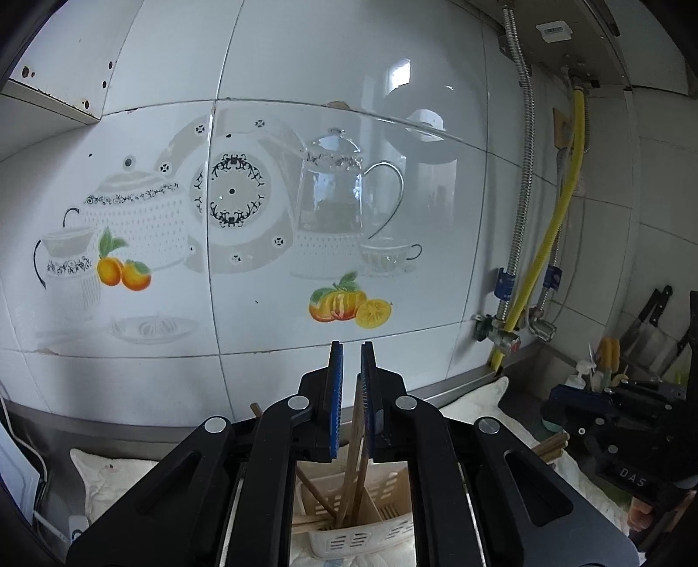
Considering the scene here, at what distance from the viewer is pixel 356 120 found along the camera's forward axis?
23.0 cm

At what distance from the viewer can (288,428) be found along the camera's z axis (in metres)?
0.066

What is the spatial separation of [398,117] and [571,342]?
58.2cm

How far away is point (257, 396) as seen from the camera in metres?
0.283

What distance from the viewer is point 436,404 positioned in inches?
15.06

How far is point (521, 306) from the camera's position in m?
0.399

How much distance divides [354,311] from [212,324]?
15.3 centimetres

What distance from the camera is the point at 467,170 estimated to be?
0.299 metres

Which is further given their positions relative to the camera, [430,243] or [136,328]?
[430,243]

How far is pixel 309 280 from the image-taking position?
0.870ft

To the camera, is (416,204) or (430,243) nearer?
(416,204)

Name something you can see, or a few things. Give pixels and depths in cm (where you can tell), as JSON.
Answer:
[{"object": "white slotted utensil basket", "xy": [388, 493], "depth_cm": 25.5}, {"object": "wooden chopstick", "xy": [354, 441]}]

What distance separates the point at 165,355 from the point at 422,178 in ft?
1.116

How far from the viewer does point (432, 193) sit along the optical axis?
0.949 feet

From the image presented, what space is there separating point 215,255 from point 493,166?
36.2 centimetres

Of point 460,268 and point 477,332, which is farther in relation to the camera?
point 477,332

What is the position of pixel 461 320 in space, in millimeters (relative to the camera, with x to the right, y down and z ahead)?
(165, 57, 376)

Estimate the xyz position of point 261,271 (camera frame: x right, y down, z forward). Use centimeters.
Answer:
(-8.4, -1.0, 24.3)
